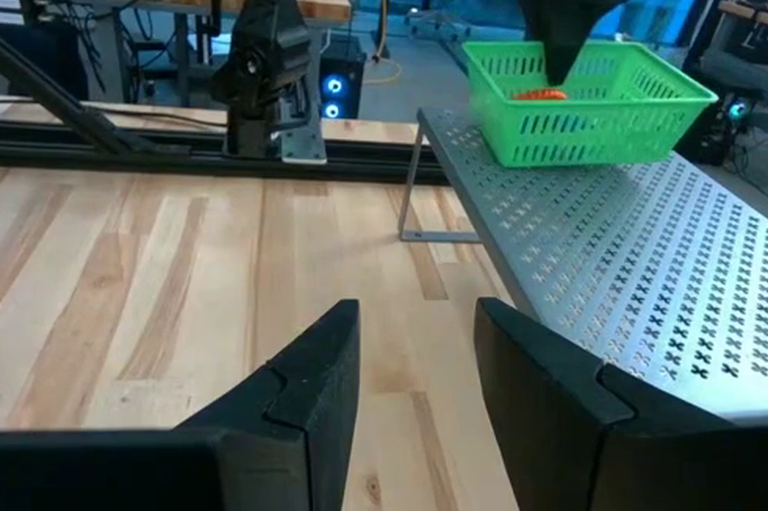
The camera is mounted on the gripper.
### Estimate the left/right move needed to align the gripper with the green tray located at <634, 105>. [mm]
right 162 mm

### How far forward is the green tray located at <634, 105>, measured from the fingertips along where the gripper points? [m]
0.26 m

